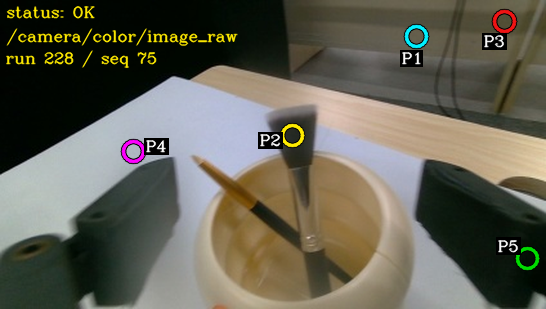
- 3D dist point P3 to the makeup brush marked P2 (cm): 131.2
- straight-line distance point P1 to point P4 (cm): 128.7
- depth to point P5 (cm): 6.2
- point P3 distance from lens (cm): 102.3
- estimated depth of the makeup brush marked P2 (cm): 13.8
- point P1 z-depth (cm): 122.2
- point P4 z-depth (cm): 37.0
